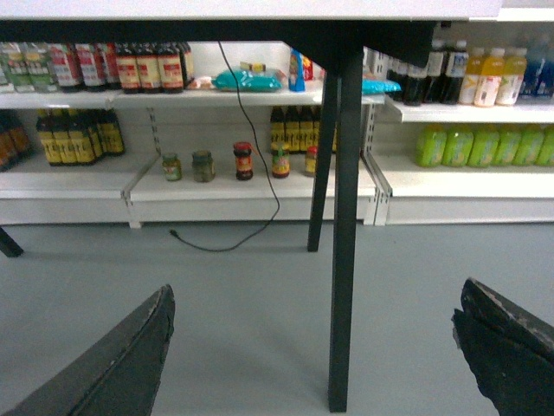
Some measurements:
nearer to lens (pixel <344, 81> / pixel <102, 176>) - Pixel <344, 81>
depth of pixel <129, 147> - 1.60 m
pixel <147, 217> depth (from camera) - 1.33 m
depth at pixel <98, 117> - 1.47 m
distance from camera to pixel <455, 40> - 1.34 m
